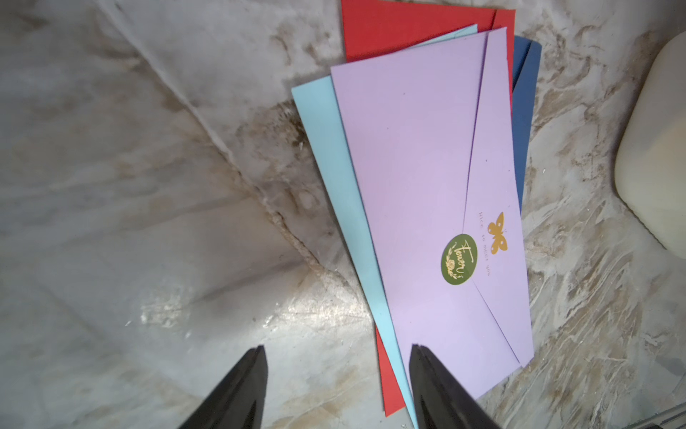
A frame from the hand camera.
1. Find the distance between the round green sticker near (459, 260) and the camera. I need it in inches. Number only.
6.3
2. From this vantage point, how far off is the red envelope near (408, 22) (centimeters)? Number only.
12.3
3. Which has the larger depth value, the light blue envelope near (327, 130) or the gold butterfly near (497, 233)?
gold butterfly
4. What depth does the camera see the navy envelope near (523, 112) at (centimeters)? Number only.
16.1
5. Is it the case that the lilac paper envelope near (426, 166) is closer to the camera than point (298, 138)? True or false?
false
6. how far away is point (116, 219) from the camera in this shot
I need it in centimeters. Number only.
9.2
